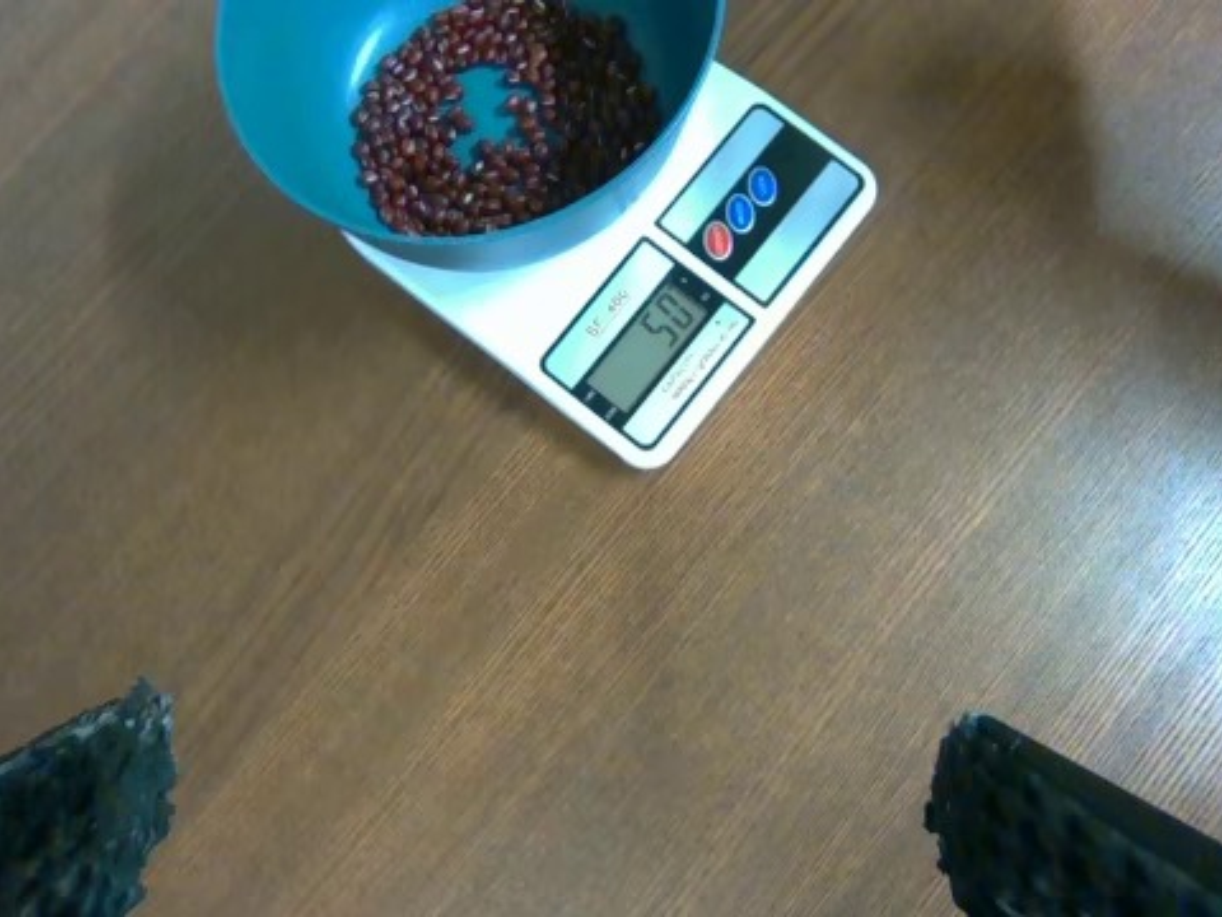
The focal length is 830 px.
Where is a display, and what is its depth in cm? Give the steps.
Location: (670, 319)
Edges: (606, 396), (689, 296)
Apparent span = √((689 - 606)² + (396 - 296)²) = 130 px
True span ≈ 5.1 cm
Depth = focal length × true span / apparent span = 830 × 5.1 / 130 = 32.6 cm
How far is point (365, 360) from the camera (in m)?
0.35
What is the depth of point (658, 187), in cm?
33.0
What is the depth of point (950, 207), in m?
0.34
